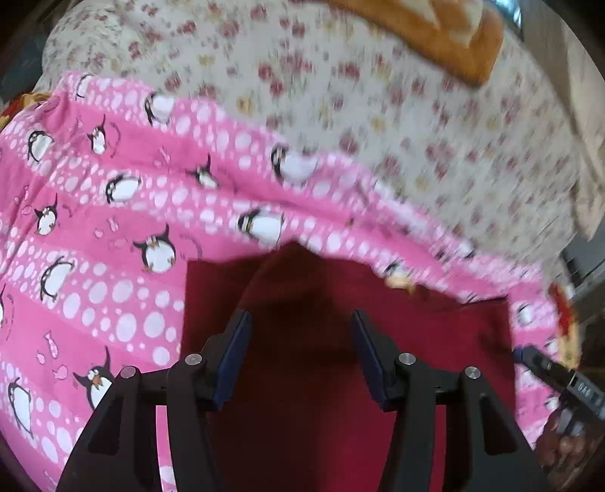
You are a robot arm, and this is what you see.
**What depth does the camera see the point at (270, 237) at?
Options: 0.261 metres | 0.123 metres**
0.261 metres

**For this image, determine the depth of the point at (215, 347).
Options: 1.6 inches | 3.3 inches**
3.3 inches

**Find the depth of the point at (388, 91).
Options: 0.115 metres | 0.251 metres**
0.251 metres

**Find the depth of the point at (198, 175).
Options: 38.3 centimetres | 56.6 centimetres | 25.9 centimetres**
25.9 centimetres

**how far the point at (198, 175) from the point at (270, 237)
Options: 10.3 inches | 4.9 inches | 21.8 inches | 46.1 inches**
4.9 inches

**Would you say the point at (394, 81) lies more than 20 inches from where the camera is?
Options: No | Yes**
No

